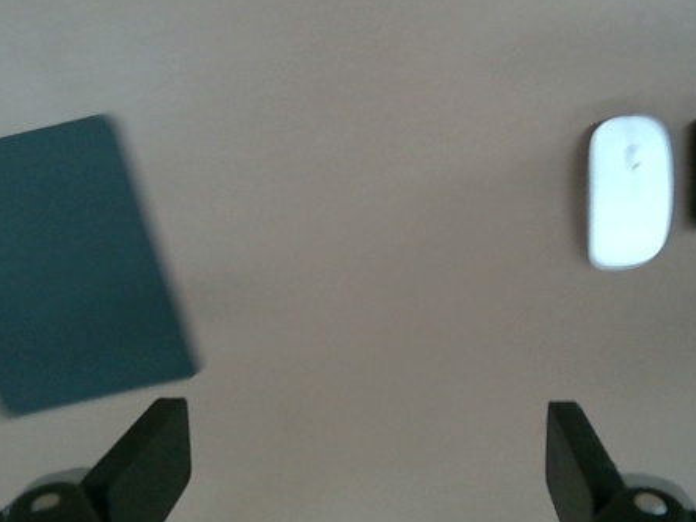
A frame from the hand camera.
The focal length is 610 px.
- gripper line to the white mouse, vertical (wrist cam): 0.08 m up.
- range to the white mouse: 0.42 m.
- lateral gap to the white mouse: 0.17 m to the right.
